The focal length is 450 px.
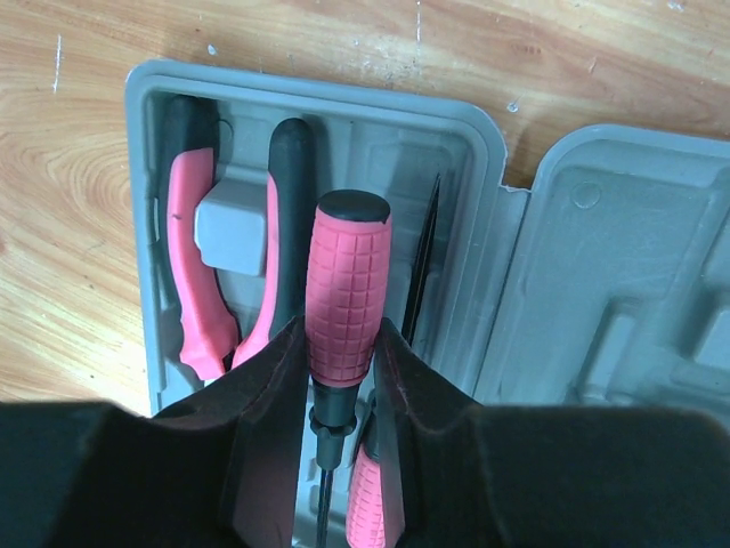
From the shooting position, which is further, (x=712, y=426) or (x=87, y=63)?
(x=87, y=63)

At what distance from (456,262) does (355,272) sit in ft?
0.119

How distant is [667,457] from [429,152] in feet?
0.379

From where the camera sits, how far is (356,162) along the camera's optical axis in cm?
14.7

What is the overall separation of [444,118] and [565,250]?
0.057m

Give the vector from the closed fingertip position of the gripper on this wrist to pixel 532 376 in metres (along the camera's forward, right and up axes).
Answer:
(0.006, 0.066, -0.017)

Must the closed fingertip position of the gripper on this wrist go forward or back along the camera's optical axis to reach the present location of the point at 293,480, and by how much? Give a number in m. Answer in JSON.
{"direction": "back", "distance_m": 0.033}

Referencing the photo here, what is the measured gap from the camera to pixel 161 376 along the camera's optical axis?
18.6cm

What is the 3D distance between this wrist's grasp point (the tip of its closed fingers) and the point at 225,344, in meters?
0.056

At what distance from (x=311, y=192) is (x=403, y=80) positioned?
4.6 cm

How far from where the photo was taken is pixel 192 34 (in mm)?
154

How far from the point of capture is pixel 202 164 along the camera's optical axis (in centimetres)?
15.0

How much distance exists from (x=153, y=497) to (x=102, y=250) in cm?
18.8

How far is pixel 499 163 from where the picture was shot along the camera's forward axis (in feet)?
0.387

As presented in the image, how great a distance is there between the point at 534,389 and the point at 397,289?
0.062 metres

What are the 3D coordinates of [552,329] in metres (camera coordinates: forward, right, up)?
(0.148, 0.064, -0.020)

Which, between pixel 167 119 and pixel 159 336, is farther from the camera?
pixel 159 336

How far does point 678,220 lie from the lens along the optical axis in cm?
12.6

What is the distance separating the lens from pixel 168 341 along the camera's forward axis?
7.10 inches

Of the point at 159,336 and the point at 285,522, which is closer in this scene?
the point at 285,522

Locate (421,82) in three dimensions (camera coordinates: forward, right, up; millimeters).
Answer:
(138, 19, 59)

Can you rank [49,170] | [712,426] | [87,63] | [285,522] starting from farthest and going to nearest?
1. [49,170]
2. [87,63]
3. [285,522]
4. [712,426]

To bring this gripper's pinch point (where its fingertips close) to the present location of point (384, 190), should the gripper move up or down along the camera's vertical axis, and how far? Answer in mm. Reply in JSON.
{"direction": "up", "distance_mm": 46}

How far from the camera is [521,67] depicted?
0.424 feet

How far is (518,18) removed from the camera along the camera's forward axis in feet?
0.410

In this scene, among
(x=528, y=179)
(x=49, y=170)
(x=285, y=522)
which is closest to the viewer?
(x=285, y=522)

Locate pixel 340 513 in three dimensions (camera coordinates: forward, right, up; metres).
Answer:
(0.206, -0.010, -0.113)
